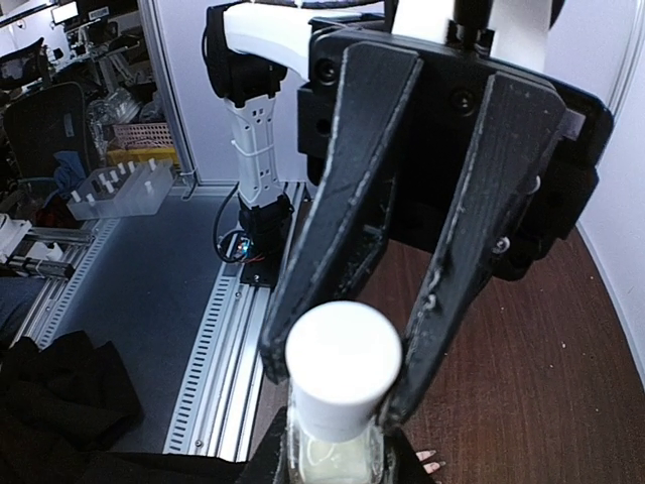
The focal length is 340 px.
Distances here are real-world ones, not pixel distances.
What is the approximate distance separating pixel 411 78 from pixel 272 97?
0.401m

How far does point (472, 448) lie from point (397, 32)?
20.15 inches

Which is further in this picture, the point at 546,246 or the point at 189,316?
the point at 189,316

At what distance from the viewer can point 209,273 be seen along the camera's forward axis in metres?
0.637

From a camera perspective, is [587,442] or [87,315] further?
[87,315]

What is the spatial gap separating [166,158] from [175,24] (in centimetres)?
38.5

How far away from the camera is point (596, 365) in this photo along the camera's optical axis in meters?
0.460

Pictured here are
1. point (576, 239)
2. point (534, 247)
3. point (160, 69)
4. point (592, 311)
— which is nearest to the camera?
point (534, 247)

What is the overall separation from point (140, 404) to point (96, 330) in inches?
7.65

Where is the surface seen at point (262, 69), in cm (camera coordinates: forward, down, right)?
(38.5, -21.2, -8.1)

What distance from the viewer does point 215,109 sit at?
2.295 feet

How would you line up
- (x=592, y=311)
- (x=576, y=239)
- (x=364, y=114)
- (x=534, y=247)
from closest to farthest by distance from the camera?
(x=364, y=114) < (x=534, y=247) < (x=592, y=311) < (x=576, y=239)

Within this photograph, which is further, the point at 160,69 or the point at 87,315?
the point at 160,69

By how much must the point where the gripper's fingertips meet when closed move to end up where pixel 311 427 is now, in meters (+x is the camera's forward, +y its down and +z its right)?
(-0.033, -0.018, -0.005)

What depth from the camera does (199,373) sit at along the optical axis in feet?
1.621

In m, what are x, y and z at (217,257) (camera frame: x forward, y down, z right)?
(0.667, 0.036, -0.222)

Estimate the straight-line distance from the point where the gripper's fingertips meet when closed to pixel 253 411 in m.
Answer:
0.425

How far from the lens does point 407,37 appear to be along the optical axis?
89mm

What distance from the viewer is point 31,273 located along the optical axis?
2.077 feet

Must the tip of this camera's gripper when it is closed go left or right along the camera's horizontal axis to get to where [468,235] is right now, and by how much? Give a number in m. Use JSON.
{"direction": "right", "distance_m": 0.021}

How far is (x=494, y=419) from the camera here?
1.395ft

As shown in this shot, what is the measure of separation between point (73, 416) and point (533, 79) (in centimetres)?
60.1

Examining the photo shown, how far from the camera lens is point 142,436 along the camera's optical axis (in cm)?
41.1

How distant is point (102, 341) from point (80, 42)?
151.33 inches

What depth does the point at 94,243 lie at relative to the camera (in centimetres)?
70.1

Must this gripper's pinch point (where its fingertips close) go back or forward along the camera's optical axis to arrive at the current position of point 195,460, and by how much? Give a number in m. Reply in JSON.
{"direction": "forward", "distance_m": 0.290}

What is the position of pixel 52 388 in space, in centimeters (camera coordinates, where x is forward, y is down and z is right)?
(38.3, 23.5, -43.3)
